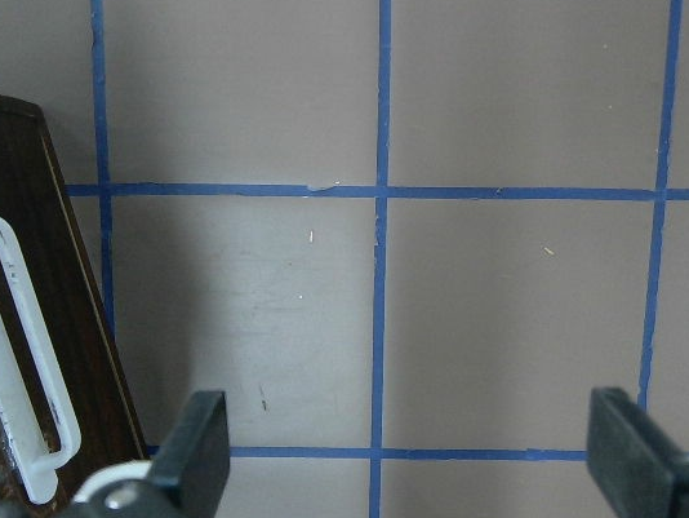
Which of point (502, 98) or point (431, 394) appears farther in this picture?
point (431, 394)

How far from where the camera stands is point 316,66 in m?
0.497

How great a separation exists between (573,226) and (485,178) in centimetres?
8.5

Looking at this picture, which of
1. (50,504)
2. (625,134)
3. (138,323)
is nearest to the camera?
(50,504)

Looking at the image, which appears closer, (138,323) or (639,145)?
(639,145)

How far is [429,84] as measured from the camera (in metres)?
0.495

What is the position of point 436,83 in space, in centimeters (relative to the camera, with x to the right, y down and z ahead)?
(7.6, -14.5, 49.5)

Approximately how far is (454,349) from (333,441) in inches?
5.35

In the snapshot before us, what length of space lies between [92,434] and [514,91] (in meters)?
0.430

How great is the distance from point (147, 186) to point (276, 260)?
12.5cm

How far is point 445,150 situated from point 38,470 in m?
0.373

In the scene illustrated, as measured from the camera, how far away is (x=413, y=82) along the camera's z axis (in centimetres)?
49.5

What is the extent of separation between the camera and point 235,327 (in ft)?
1.735

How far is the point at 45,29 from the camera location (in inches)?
19.70

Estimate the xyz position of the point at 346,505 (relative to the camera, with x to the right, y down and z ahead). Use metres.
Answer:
(0.002, 0.224, 0.549)

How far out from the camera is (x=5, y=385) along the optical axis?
37.3 centimetres

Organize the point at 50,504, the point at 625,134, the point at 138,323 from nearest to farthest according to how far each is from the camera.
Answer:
the point at 50,504 → the point at 625,134 → the point at 138,323

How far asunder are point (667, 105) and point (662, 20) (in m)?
0.068

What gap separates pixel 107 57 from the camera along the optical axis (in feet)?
1.646

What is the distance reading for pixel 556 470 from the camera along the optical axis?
21.16 inches

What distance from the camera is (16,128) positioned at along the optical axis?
0.469 meters

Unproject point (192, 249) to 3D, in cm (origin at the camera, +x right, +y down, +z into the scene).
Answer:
(-12.9, -0.8, 52.1)

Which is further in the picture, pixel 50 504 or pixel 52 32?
pixel 52 32
